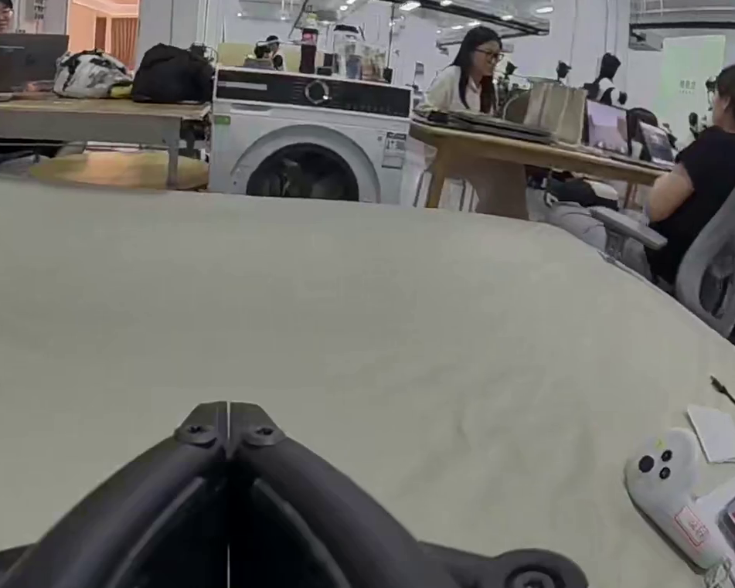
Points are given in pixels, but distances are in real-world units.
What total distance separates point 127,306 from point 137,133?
85.5cm

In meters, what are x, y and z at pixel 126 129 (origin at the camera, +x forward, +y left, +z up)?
(0.995, 0.638, 0.441)

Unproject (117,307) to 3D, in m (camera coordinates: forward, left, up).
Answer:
(0.409, 0.258, -0.021)

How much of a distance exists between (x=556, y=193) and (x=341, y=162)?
10.940 ft

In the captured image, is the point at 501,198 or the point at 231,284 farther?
the point at 501,198

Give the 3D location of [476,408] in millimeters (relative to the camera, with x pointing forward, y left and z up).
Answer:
(397, -103, -104)

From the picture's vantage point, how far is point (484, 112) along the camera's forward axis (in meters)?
2.130

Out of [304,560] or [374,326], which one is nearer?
[304,560]

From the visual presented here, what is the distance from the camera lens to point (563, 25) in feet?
17.314

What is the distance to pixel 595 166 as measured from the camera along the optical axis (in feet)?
4.637

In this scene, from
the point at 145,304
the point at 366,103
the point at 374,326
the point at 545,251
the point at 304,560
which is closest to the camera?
the point at 304,560

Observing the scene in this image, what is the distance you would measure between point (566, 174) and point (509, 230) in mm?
3444

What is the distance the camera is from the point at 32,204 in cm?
61.5

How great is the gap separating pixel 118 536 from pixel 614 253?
44.88 inches

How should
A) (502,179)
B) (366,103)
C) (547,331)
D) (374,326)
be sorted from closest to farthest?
(374,326) < (547,331) < (366,103) < (502,179)

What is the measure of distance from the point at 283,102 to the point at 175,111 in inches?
12.89

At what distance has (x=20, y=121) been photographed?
2.917ft

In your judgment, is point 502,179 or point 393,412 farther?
point 502,179

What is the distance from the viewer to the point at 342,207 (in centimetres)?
94.9

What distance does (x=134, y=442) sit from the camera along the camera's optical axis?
270 mm

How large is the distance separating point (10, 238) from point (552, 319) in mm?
776

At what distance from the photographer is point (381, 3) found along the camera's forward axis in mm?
6916

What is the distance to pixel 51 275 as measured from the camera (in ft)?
1.395
